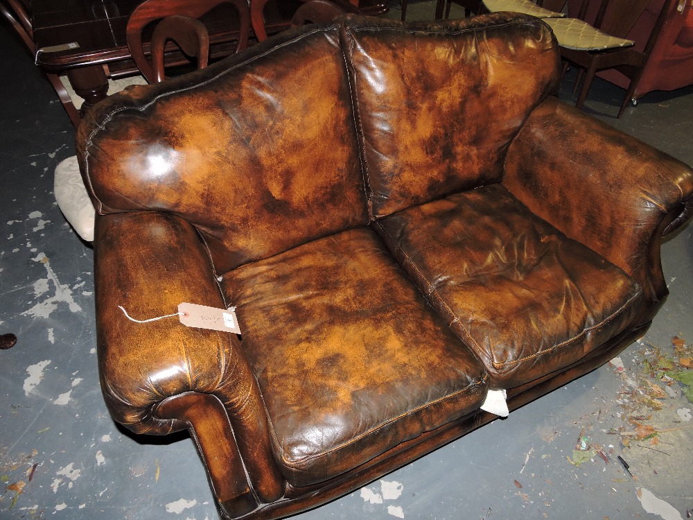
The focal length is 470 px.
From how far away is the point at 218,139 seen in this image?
4.09 feet

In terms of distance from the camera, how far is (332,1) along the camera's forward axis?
1924 mm

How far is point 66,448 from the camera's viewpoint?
149 centimetres

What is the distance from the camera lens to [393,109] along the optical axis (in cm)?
142

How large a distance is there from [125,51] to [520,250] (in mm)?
1564

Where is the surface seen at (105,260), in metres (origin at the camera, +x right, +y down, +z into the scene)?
(-0.57, 0.00, 1.11)

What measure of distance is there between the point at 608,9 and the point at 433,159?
2.27 meters

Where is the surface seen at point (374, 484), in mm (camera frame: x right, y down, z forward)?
(84, 675, 1423)

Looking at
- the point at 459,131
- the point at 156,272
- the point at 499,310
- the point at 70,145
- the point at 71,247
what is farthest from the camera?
the point at 70,145

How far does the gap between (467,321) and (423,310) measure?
0.40ft

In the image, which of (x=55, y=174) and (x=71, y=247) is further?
(x=71, y=247)

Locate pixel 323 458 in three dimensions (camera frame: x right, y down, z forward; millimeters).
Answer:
(-50, 443, 1055)

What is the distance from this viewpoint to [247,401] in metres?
1.02

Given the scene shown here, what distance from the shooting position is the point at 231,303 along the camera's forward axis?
1.34 metres

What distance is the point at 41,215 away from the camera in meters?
2.27

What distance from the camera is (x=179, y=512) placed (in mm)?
1355

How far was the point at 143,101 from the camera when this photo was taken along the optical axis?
3.96ft

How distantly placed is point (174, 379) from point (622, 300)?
1.22 m

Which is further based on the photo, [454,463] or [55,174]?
[55,174]

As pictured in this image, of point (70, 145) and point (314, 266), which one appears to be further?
point (70, 145)

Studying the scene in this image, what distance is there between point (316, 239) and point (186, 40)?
0.81 metres

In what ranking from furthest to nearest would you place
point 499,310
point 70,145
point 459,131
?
1. point 70,145
2. point 459,131
3. point 499,310

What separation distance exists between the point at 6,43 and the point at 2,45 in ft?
0.15
